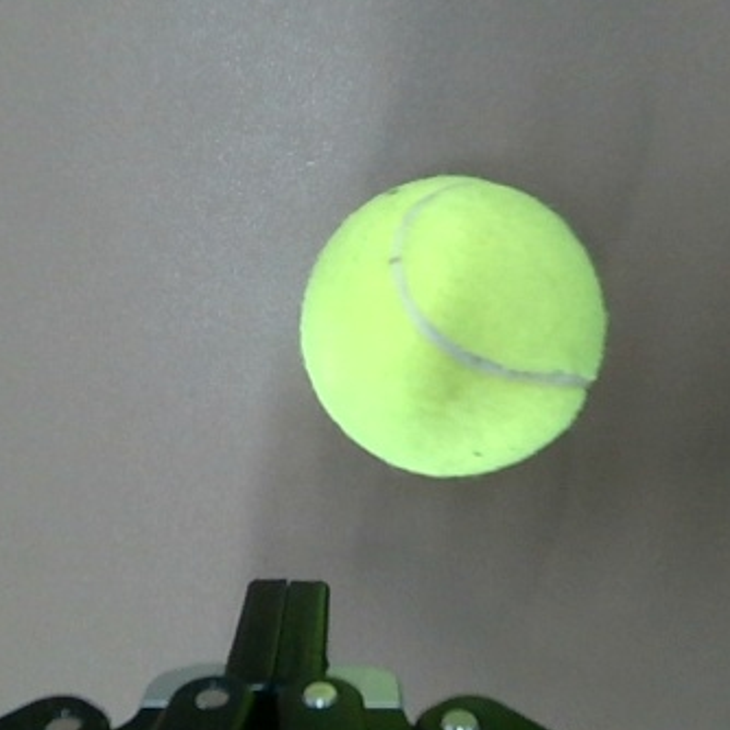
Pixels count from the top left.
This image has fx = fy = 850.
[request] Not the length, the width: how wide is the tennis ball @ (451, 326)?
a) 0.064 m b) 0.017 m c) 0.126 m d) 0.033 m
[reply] a)
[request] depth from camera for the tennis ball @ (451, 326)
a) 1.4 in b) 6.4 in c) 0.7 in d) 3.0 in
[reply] b)
